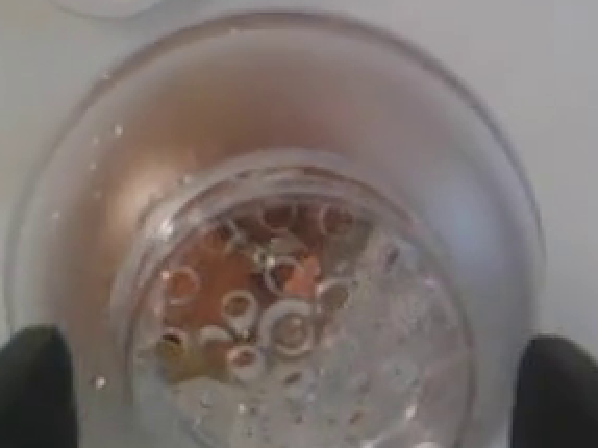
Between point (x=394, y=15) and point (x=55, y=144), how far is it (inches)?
5 inches
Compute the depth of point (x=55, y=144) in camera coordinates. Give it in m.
0.32 metres
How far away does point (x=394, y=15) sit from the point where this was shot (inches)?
13 inches
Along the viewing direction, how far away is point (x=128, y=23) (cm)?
32 centimetres
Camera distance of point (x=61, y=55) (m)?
0.31 metres
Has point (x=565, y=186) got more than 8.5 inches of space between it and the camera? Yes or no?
Yes
